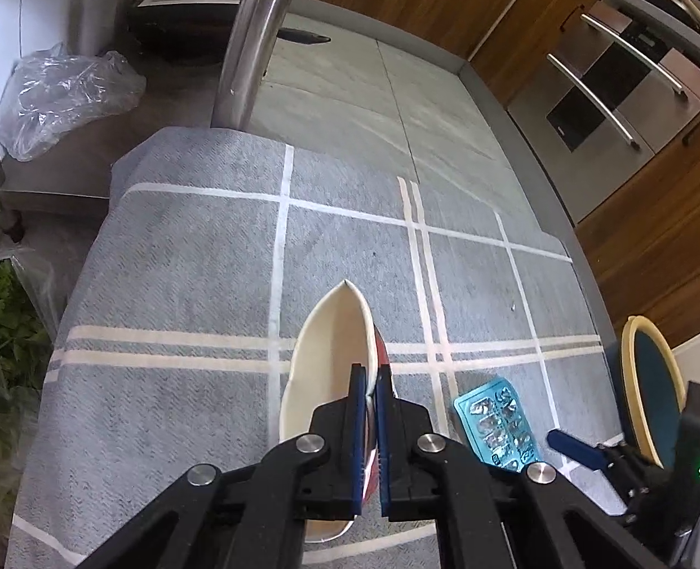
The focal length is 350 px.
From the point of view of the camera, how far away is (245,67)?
0.231 meters

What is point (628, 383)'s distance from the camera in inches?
11.48

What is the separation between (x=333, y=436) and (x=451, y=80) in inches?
65.07

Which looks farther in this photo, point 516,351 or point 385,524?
point 516,351

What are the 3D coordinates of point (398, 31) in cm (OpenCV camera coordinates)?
(19.4, -113.0, 123.4)

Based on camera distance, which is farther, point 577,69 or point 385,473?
point 577,69

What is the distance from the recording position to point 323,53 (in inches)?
38.83

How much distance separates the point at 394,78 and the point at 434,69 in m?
0.426

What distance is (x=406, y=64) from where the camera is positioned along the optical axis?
4.008ft

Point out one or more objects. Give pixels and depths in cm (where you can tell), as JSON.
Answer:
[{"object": "clear plastic bag", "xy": [66, 94]}, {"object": "oven", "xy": [612, 94], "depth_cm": 64.9}, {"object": "grey checked cloth", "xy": [178, 274], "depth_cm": 19.9}, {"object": "steel rack post", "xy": [257, 26], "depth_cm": 20.2}]

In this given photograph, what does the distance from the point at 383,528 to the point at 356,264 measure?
184 millimetres

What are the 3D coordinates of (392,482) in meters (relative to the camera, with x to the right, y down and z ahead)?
(0.009, 0.044, 0.068)

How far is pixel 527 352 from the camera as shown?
28.7 centimetres

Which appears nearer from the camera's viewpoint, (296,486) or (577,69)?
(296,486)

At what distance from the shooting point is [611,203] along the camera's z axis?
26.62 inches

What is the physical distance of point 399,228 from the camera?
0.987 ft

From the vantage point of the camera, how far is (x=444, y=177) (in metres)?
0.827

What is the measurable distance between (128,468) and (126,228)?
15.1cm
